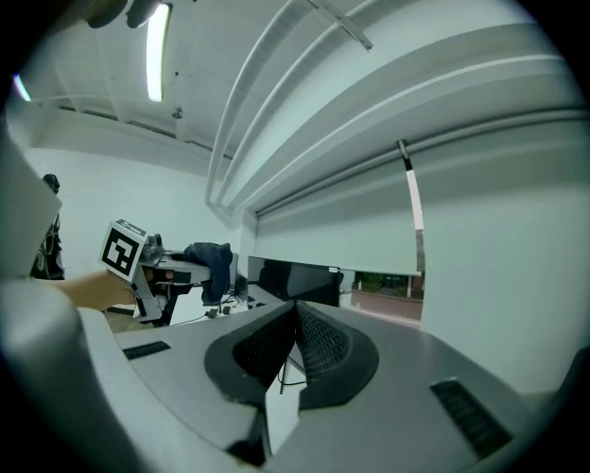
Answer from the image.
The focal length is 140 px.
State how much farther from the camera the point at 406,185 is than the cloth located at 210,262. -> 14 inches
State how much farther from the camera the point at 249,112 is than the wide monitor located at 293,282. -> 48 inches
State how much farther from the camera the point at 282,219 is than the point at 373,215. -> 30 inches
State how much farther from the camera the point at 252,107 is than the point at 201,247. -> 54 inches
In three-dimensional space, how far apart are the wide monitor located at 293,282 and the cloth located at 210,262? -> 11 inches
